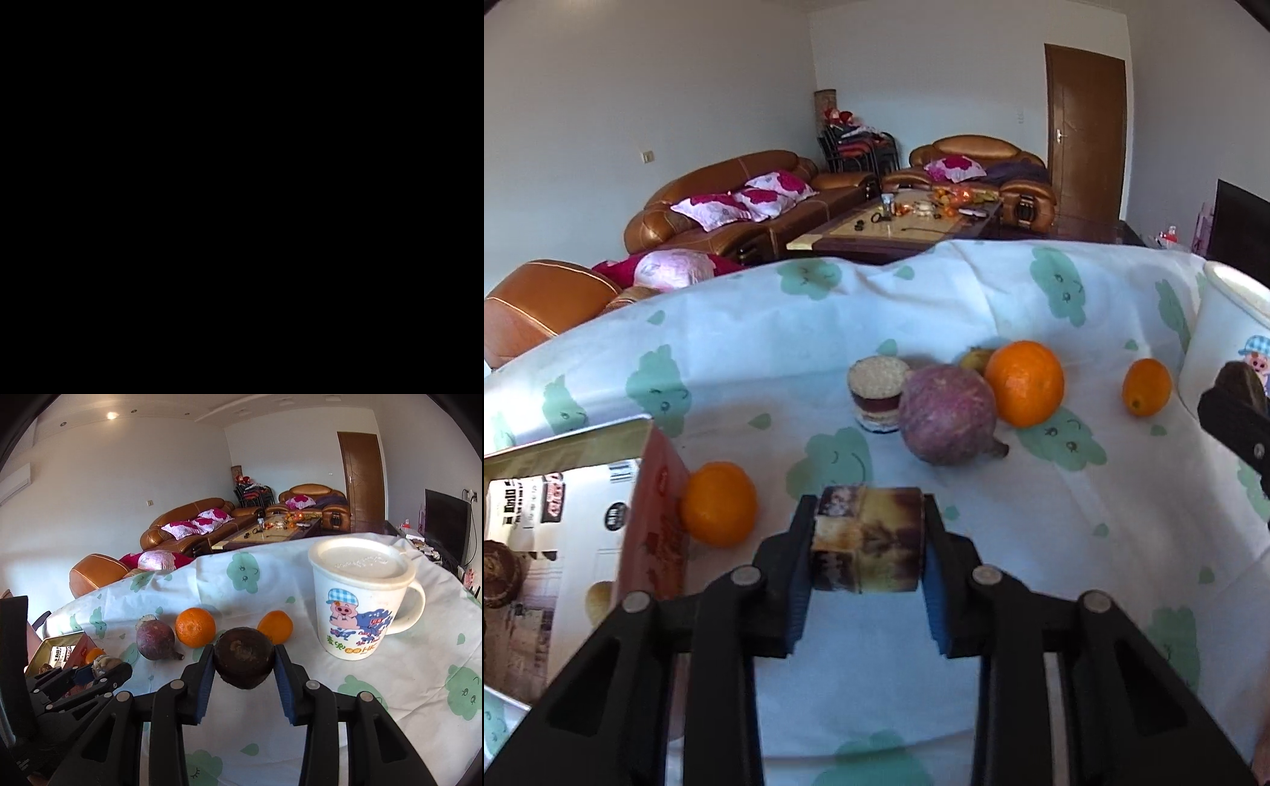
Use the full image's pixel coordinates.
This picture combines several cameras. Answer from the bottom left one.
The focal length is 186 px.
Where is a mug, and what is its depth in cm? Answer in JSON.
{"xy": [359, 605], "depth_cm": 11.3}
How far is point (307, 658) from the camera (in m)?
0.174
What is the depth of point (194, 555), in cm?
206.1
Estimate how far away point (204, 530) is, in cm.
238.7
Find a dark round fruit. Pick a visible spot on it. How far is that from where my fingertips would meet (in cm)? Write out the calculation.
Where the fingertips would meet: at (244, 652), depth ≈ 12.9 cm
Dark round fruit: at (243, 662), depth ≈ 10.1 cm
Ahead = object depth - fingertip depth = 10.1 - 12.9 = -2.8 cm
Right of the fingertips ≈ -0.1 cm
Down from the fingertips ≈ -0.2 cm
Straight-line distance = sqrt(ahead^2 + right^2 + down^2) = sqrt((-2.8)^2 + (-0.1)^2 + (-0.2)^2) = 2.8 cm
